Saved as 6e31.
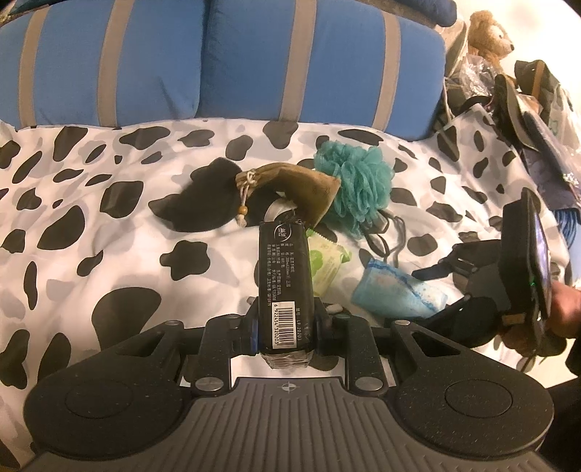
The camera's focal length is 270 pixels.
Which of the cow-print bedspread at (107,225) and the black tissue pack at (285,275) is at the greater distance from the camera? the cow-print bedspread
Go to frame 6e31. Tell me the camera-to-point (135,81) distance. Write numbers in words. sixteen inches
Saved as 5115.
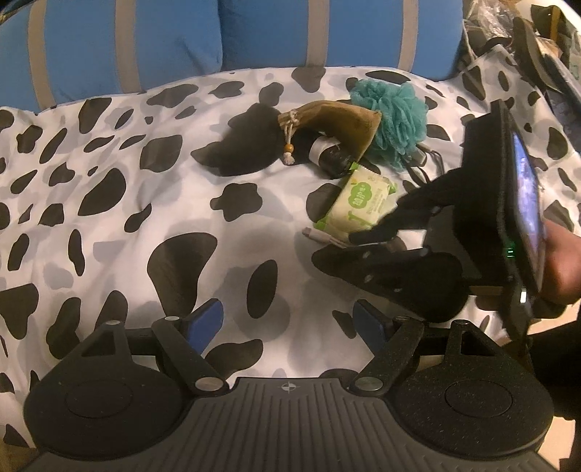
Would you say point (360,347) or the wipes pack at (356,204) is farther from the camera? the wipes pack at (356,204)
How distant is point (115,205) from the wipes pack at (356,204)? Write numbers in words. twelve inches
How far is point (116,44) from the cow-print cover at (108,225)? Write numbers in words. fifteen inches
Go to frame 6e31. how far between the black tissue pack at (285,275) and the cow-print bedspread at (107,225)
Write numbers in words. twelve inches
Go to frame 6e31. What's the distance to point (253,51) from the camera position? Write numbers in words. seventeen inches
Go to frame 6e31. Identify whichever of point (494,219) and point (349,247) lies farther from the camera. point (494,219)
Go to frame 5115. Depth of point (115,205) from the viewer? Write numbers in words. twelve inches
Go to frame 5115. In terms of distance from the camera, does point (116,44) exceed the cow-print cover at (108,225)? yes
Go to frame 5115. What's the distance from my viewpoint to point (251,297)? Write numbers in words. ten inches
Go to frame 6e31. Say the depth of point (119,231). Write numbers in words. twelve inches
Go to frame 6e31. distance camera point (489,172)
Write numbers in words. twenty inches
